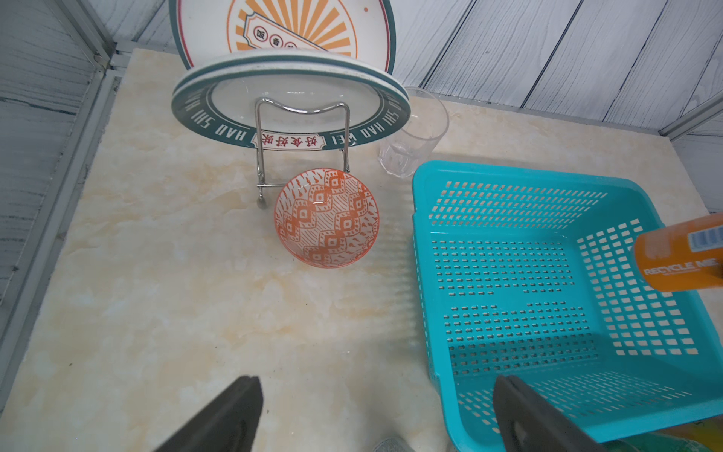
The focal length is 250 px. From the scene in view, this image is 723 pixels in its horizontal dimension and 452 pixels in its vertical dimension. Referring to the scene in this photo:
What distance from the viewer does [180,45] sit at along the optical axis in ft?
0.711

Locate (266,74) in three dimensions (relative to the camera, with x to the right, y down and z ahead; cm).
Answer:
(-5.9, -8.9, 14.5)

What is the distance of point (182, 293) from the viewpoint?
27.3cm

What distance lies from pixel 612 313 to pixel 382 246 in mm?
342

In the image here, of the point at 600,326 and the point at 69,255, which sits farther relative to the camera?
the point at 600,326

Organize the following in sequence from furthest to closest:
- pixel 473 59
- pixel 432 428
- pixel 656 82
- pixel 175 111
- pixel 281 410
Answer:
pixel 656 82 → pixel 473 59 → pixel 432 428 → pixel 281 410 → pixel 175 111

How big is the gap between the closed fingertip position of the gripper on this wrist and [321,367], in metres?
0.209

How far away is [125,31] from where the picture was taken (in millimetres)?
369

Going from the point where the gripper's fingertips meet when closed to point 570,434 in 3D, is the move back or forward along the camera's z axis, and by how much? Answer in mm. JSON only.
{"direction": "back", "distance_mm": 33}

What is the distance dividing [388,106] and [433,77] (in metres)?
0.303

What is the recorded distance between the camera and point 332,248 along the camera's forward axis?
316mm

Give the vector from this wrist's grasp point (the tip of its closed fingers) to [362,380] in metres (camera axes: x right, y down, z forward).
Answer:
(-0.010, 0.098, 0.189)

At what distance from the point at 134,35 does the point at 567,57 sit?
70.8 centimetres

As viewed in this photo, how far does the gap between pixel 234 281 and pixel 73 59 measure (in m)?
0.364

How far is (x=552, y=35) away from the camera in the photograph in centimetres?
42.2

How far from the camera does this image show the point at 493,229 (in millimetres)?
382

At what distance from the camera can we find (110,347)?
244mm

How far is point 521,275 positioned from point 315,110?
0.350m

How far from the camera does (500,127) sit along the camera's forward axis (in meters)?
0.484

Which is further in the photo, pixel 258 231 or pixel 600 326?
pixel 600 326

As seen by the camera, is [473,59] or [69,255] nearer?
[69,255]

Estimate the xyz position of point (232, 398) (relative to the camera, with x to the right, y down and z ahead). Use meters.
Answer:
(-0.042, 0.045, 0.077)

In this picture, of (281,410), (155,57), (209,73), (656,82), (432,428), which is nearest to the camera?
(209,73)

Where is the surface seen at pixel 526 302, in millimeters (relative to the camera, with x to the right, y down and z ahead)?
(223, 84, 362)

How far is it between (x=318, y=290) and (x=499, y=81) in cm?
49.7

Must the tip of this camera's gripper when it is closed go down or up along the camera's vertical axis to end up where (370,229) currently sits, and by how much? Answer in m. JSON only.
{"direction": "up", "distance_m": 0.061}

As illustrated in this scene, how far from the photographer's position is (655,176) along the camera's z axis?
54.6 centimetres
